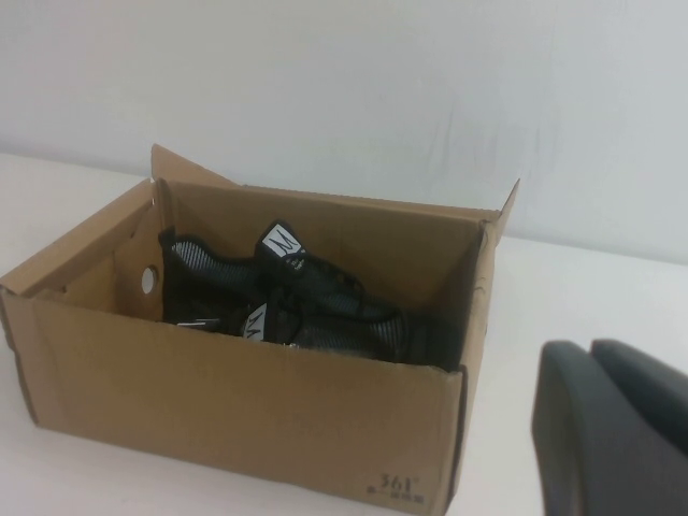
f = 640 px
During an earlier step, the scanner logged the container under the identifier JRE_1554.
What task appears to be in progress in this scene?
The gripper appears to be packing or unpacking black items with white labels in an open container.

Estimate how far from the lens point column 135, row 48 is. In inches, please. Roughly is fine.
34 in

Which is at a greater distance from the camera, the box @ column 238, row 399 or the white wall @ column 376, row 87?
the white wall

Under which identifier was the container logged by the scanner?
The scanner logged the container under the identifier JRE_1554.

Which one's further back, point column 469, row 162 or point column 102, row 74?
point column 102, row 74

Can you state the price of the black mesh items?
The photo does not show their price, so I cannot tell.

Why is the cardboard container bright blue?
It is brown, not blue.

